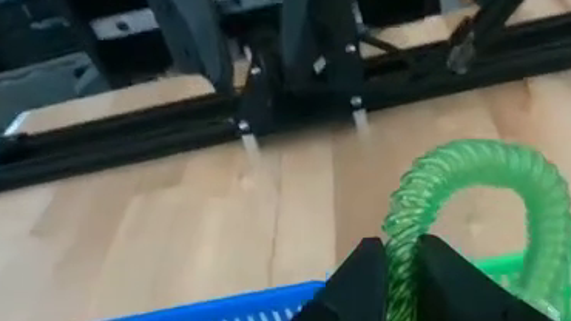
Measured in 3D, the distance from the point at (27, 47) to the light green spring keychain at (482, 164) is 146.4 inches.
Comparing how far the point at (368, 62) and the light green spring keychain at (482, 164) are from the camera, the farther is the point at (368, 62).
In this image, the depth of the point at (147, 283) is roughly 15.0 inches.
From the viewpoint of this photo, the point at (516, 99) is 16.4 inches away.
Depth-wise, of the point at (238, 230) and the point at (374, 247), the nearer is the point at (374, 247).
